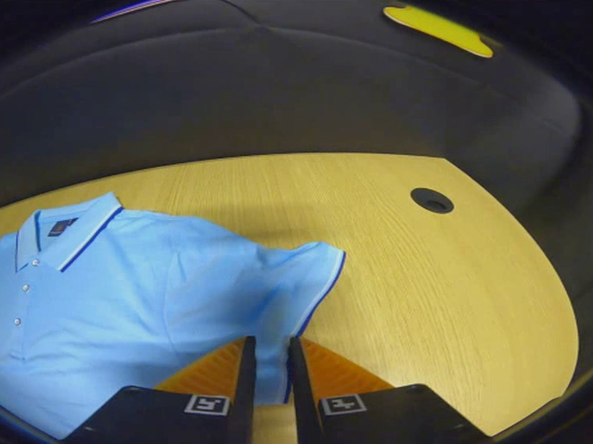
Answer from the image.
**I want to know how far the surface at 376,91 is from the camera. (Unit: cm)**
About 25.8 cm

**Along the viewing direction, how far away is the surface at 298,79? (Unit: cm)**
About 23.8 cm

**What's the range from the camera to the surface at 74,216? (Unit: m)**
About 0.212 m

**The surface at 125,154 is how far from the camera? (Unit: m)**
About 0.271 m

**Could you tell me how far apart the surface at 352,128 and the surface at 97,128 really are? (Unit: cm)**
About 36.9 cm

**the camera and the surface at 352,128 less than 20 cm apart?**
No

